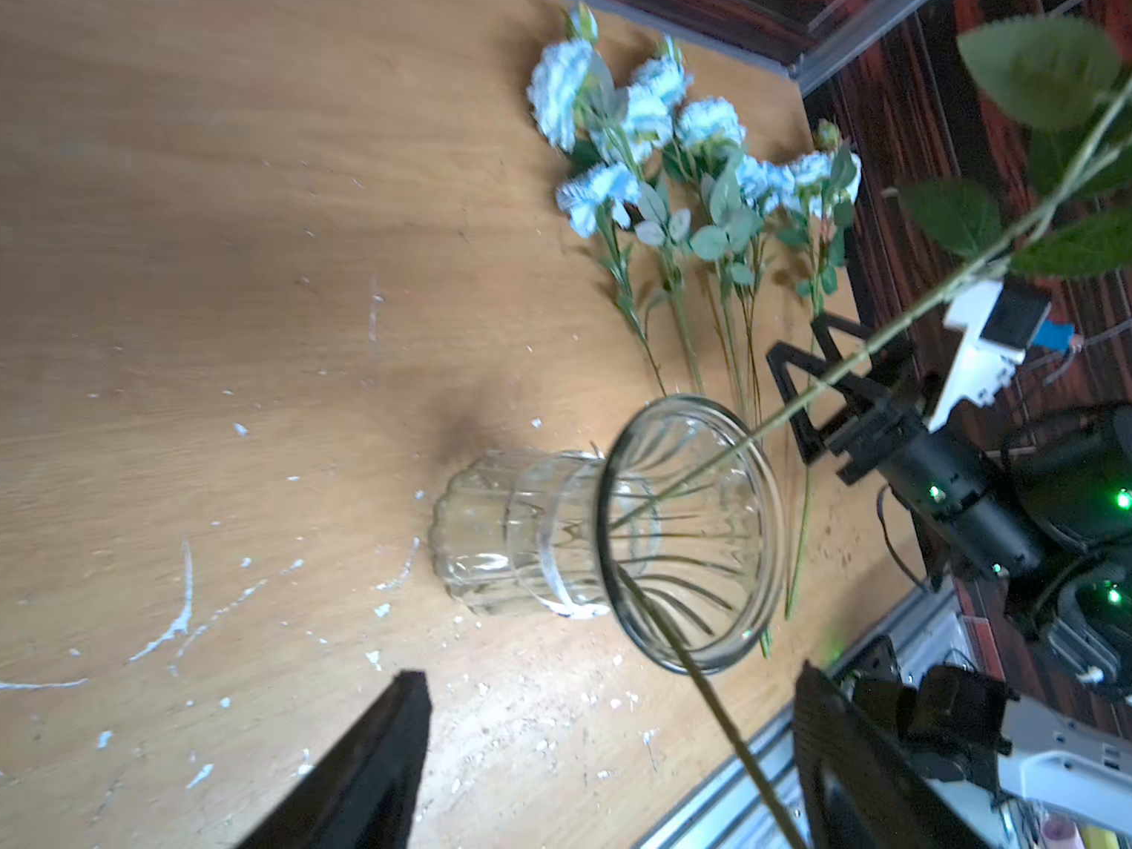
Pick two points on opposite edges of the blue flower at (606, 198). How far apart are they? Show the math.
Physical size: about 6.6 cm
Opposite edges: (570, 218), (638, 182)
Size in pixels = sqrt((638 - 570)^2 + (218 - 182)^2) = 77 px
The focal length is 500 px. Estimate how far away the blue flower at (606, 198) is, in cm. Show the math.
Distance = focal length * physical size / size in pixels = 500 * 6.6 / 77 = 42.9 cm
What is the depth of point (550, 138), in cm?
44.2
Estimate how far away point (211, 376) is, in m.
0.286
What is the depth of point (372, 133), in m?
0.367
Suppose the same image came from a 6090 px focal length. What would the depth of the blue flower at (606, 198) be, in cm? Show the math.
Distance = focal length * physical size / size in pixels = 6090 * 6.6 / 77 = 522.0 cm
